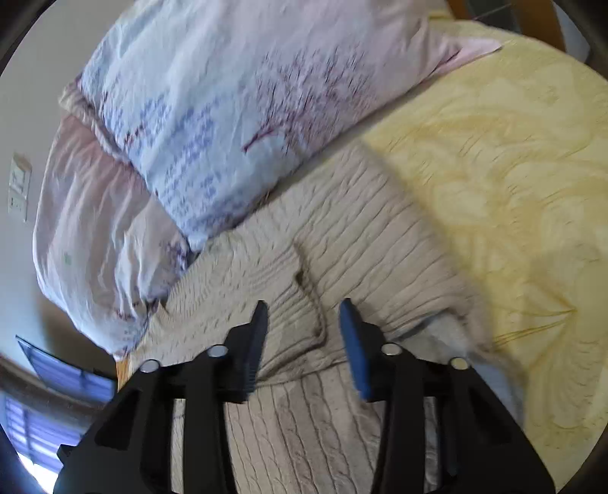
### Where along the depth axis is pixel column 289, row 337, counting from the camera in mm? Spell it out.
One hundred thirty-seven millimetres.

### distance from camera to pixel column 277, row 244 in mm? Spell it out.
One hundred eighty-nine millimetres.

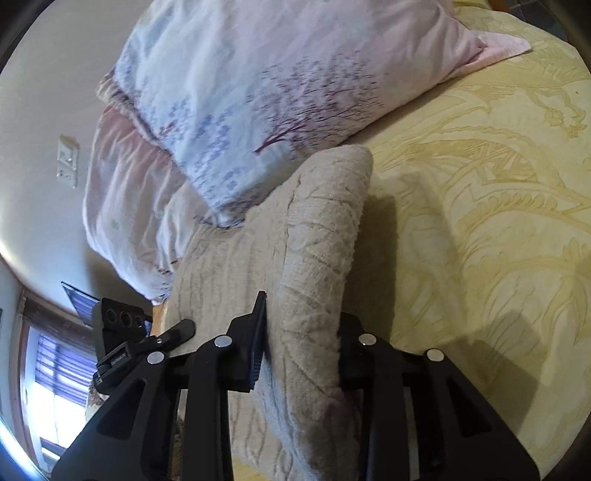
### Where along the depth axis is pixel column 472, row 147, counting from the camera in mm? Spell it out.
One hundred ten millimetres.

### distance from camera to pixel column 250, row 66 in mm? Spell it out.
One hundred fifty-four millimetres.

